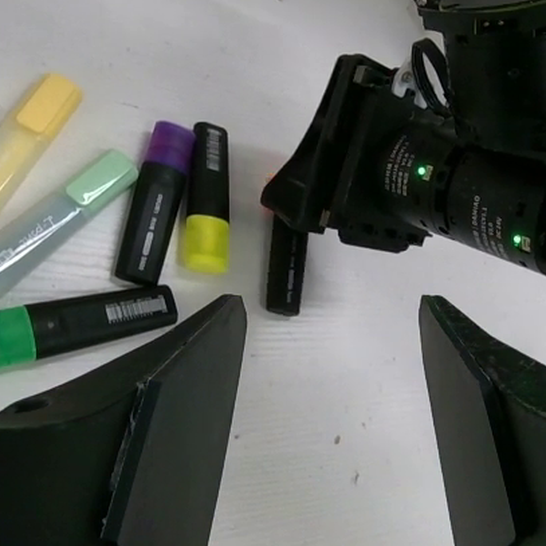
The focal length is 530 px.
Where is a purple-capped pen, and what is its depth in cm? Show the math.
Pixel: (161, 185)
Endpoints: (133, 197), (177, 210)
Size in pixels = √((177 - 133)² + (210 - 197)²) = 46 px
Real size ≈ 2.5 cm
Depth = focal length · real size / size in pixels = 530 · 2.5 / 46 = 28.8 cm
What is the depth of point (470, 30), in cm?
18.6
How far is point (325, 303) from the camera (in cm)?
37.3
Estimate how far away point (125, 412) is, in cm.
7.2
